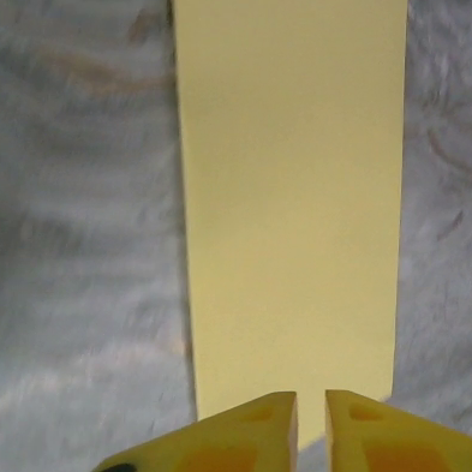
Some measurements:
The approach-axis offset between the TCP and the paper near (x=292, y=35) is 8.8 cm.
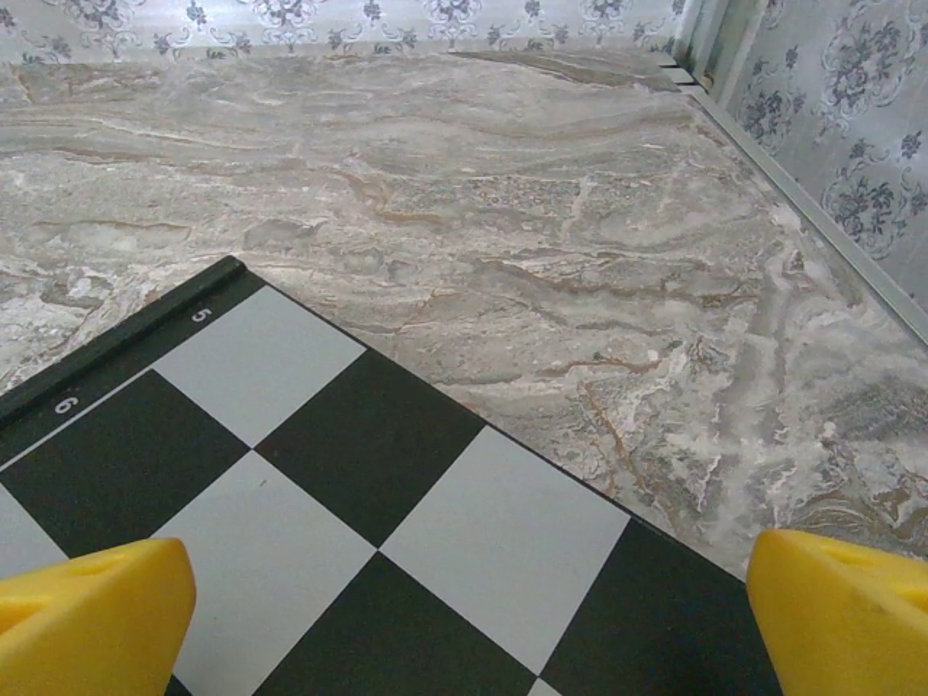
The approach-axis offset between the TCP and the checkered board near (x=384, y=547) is 2.1 cm.
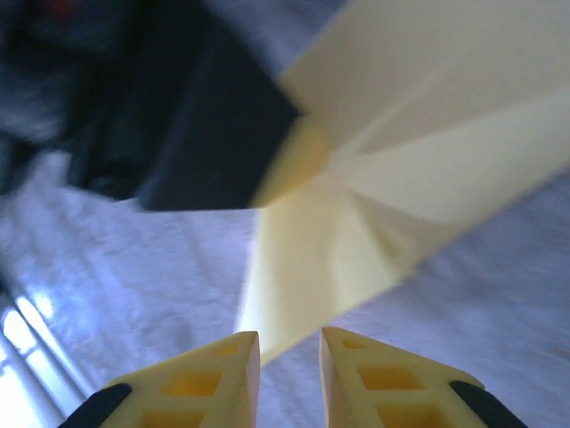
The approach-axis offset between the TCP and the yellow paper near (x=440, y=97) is 6.2 cm.
